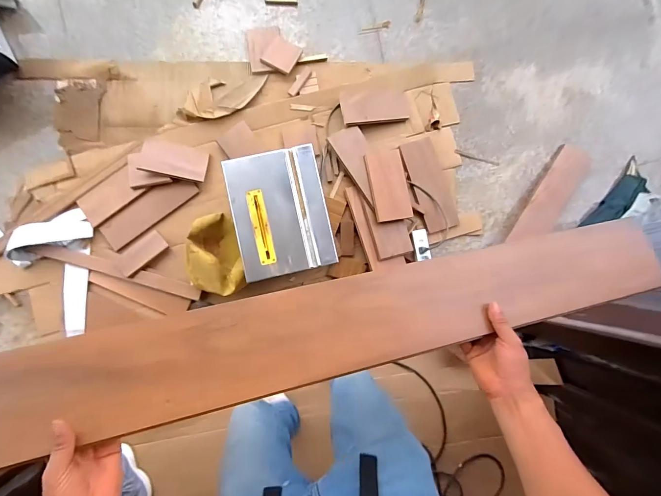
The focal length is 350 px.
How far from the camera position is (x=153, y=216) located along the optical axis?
124.4 cm

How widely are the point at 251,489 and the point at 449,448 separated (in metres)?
0.964

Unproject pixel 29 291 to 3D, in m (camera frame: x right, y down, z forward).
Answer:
(-1.102, 0.157, 1.205)

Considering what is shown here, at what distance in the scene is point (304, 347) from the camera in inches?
18.58

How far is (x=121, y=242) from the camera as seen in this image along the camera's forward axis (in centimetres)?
123.7

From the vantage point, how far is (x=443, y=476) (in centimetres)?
124.9

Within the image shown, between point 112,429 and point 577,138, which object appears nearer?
point 112,429

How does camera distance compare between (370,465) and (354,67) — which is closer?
(370,465)

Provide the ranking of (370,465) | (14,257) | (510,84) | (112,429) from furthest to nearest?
1. (510,84)
2. (14,257)
3. (370,465)
4. (112,429)

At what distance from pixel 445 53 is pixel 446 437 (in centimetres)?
147.8

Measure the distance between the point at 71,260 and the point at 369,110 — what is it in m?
1.233

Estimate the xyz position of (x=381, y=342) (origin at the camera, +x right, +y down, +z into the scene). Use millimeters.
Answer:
(75, 140, 516)

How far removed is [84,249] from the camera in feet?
4.013

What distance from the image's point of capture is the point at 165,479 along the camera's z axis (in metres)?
1.231

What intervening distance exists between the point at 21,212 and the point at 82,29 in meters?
0.709

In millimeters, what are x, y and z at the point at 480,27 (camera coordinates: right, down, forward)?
(579, -857, 1369)

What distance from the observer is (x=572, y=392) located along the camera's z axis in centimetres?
110.2

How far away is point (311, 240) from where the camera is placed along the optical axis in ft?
3.529

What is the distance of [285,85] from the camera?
1316mm

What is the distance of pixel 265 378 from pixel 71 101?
4.470ft

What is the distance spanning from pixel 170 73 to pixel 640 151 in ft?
6.113

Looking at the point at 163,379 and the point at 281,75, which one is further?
the point at 281,75

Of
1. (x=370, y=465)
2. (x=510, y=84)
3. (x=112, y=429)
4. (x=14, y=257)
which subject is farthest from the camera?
(x=510, y=84)
